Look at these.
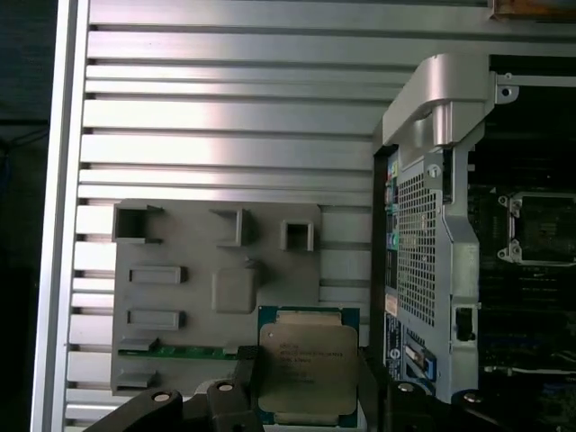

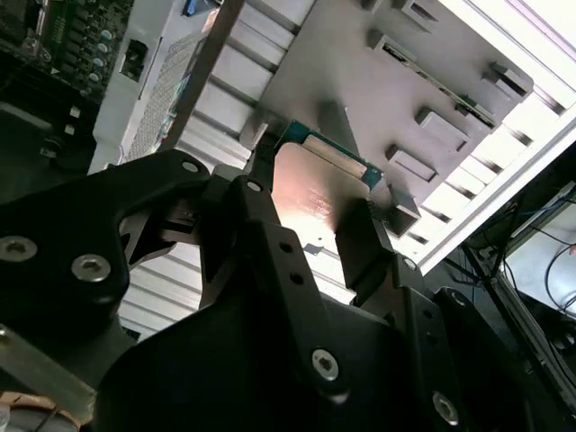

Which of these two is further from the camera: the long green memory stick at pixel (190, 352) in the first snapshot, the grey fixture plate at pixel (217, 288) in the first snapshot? The long green memory stick, it's more distant.
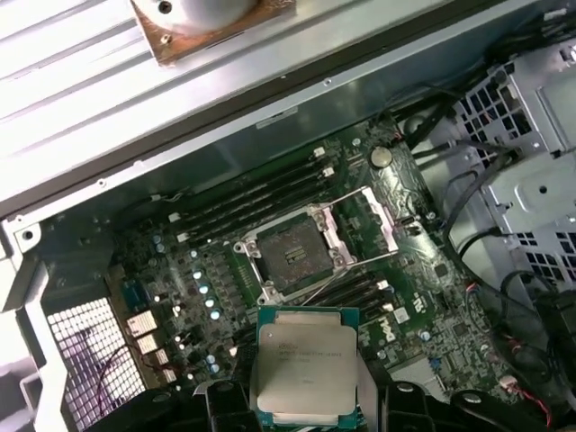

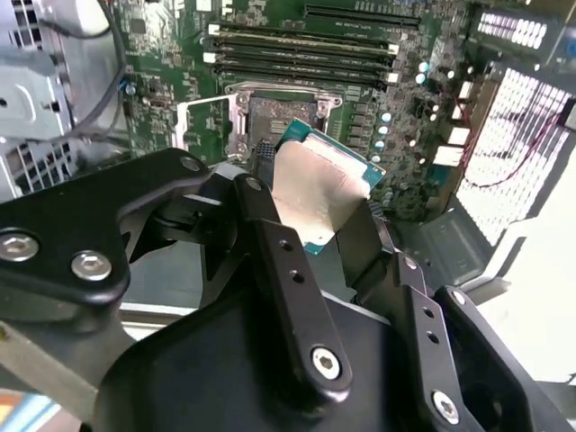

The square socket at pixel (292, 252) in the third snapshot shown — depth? The depth is 340mm.
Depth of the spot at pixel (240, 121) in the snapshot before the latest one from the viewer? It's about 196mm away.
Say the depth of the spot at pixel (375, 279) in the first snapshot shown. Looks like 366mm.
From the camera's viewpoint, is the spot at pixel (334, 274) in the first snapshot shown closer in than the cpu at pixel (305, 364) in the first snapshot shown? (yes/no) No.
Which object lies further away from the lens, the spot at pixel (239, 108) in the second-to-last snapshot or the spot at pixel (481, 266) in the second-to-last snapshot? It would be the spot at pixel (481, 266) in the second-to-last snapshot.
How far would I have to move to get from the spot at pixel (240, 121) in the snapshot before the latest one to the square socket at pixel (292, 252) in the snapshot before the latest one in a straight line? 170mm or so.
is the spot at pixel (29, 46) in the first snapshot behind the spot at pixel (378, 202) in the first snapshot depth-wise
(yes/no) Yes.
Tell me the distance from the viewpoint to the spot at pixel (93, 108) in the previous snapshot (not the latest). I'd say 372mm.
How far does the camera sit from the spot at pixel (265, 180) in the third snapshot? Approximately 344mm.
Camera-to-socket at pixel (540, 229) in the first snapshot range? About 361mm from the camera.
